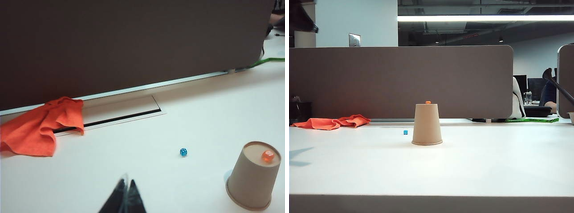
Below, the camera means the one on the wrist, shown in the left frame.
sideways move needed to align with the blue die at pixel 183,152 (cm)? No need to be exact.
Right 9 cm
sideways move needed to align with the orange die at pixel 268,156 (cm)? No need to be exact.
Right 19 cm
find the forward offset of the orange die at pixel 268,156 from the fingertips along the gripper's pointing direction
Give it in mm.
162 mm
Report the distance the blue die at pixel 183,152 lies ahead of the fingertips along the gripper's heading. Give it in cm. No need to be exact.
26 cm
